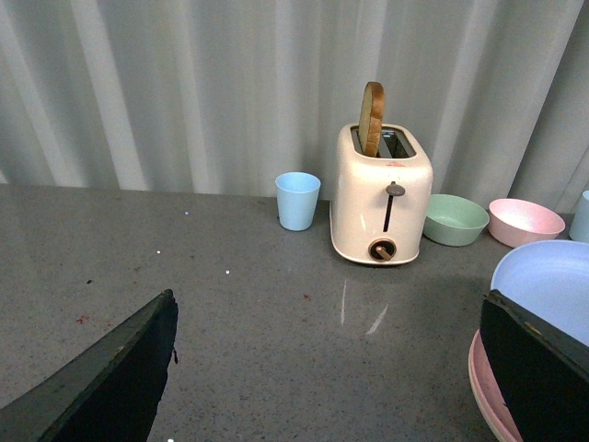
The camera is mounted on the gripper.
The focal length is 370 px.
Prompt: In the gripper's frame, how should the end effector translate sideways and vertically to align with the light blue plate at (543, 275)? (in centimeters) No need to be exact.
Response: 25 cm right and 17 cm down

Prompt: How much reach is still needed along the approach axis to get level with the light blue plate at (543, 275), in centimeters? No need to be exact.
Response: about 23 cm

